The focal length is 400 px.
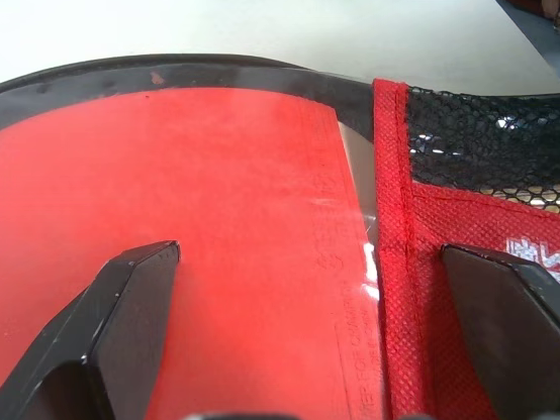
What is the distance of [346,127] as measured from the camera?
0.14 meters

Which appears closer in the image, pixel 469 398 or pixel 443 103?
pixel 469 398

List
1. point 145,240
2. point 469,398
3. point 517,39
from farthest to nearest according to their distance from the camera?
point 517,39 > point 145,240 > point 469,398

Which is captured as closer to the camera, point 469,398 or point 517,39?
point 469,398

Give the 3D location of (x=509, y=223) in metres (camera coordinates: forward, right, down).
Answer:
(0.109, 0.064, 0.004)

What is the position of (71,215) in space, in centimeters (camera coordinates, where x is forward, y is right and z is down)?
(12.0, -6.3, 0.2)

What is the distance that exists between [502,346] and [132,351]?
69mm

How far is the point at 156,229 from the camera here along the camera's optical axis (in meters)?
0.12

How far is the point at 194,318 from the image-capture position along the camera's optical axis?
0.10 m

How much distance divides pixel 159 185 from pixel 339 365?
7.8cm

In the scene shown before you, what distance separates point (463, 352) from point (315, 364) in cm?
3.4

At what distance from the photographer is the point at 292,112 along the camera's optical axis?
0.473 feet

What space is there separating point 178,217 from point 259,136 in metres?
0.04

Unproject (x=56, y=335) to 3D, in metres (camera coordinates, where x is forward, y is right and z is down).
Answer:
(0.059, -0.034, 0.019)

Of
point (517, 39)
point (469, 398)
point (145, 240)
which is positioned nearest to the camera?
point (469, 398)

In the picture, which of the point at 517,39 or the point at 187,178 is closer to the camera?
the point at 187,178

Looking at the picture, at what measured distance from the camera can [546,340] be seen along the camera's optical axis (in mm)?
64

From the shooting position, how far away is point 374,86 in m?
0.14

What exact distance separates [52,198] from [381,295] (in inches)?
4.09

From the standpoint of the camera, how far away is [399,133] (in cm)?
12.7

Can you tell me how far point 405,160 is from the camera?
12.3 cm

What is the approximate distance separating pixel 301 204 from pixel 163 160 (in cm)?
5.1

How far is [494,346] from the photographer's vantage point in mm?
77
